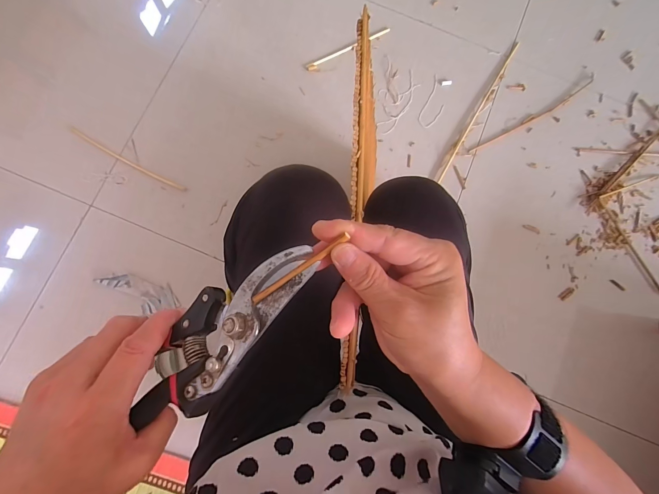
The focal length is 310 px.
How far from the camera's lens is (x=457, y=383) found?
7.41 inches

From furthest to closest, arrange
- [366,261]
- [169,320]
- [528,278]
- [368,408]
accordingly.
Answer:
[528,278]
[368,408]
[169,320]
[366,261]

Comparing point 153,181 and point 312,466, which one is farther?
point 153,181

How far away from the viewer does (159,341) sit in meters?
0.196

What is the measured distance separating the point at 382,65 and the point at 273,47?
11.18 inches

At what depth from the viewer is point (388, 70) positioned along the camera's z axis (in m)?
0.806

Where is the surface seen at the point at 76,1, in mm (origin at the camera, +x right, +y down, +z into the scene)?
(-1373, -1335, 1694)

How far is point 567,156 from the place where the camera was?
0.782 m

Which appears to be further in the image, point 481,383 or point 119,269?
point 119,269

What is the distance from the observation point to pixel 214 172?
0.744 meters

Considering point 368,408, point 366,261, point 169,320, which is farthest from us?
point 368,408

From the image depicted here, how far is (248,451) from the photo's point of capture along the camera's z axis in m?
0.275

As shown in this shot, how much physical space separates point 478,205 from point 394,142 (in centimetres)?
25.6

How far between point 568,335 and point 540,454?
33.19 inches

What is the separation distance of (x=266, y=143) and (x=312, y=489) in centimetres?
69.7

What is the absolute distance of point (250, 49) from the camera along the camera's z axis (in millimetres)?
798

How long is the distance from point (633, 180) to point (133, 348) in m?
1.049

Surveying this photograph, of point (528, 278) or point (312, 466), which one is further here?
point (528, 278)

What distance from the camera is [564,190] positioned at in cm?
75.8

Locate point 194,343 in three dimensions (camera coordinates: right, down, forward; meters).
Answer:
(-0.087, 0.062, 0.201)

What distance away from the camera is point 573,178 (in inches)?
30.02

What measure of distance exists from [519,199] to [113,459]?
864 mm

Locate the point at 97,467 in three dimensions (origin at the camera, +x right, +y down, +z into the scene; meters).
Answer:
(-0.127, 0.121, 0.171)
